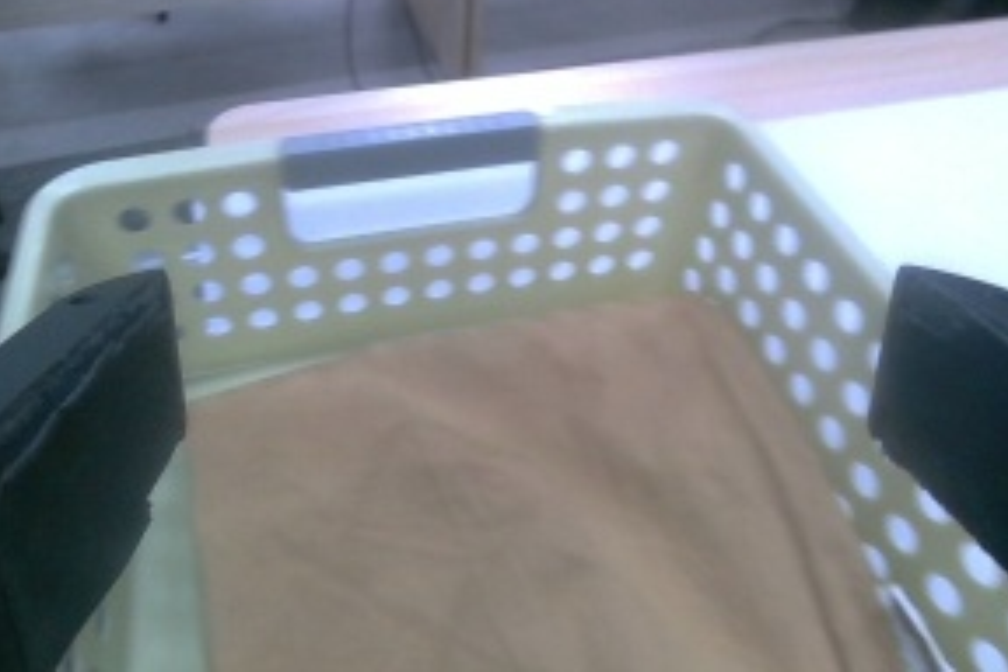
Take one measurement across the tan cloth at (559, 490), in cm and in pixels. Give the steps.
Physical span ≈ 16.7 cm
Opposite edges: (196, 503), (823, 481)
Span in the image = √((823 - 196)² + (503 - 481)²) = 627 px
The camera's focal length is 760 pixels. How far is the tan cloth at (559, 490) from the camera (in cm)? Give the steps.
Distance from the camera = focal length · physical span / span in the image = 760 · 16.7 / 627 = 20.2 cm
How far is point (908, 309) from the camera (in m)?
0.086
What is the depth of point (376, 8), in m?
1.439
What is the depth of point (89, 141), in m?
1.427
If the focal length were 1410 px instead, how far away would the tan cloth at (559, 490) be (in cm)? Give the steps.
Distance from the camera = focal length · physical span / span in the image = 1410 · 16.7 / 627 = 37.6 cm
